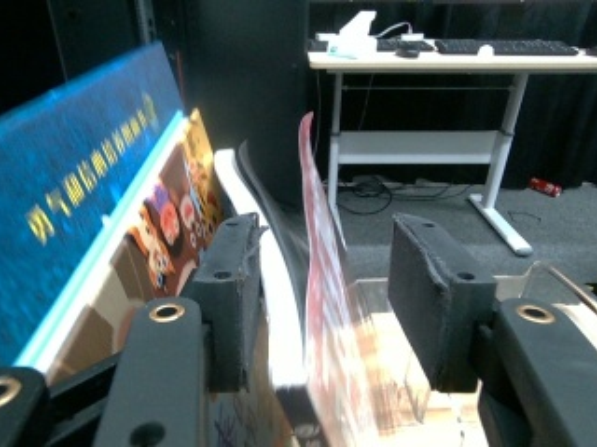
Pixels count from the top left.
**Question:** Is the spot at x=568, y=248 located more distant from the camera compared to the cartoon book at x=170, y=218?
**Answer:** Yes.

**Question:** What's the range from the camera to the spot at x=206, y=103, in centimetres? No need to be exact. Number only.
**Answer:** 175

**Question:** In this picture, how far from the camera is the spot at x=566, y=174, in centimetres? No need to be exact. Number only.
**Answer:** 213

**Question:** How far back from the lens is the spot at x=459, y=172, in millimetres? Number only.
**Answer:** 2144

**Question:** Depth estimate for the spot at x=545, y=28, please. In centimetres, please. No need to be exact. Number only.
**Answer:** 176

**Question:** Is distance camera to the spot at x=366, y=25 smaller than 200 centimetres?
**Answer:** Yes.

